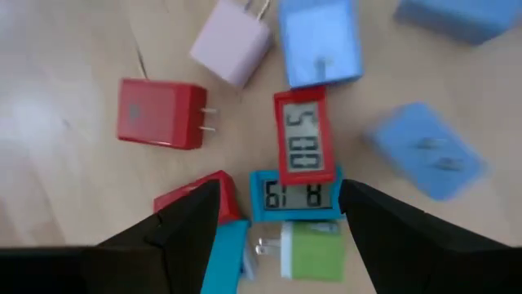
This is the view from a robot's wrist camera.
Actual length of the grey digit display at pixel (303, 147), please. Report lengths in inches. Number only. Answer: 1.7
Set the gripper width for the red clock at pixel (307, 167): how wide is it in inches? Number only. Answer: 1.3
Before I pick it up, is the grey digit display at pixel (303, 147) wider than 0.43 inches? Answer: Yes
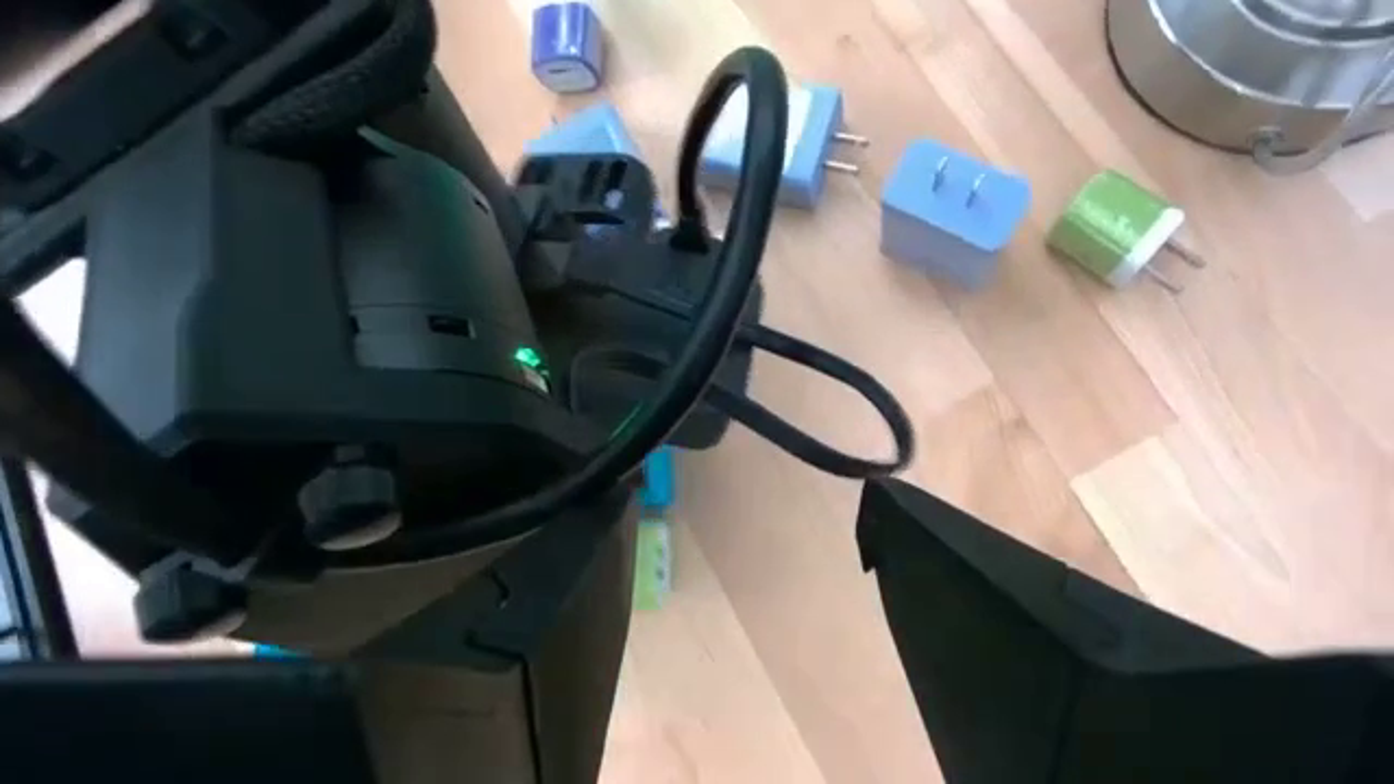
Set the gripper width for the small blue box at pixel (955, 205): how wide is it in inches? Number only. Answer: 1.8
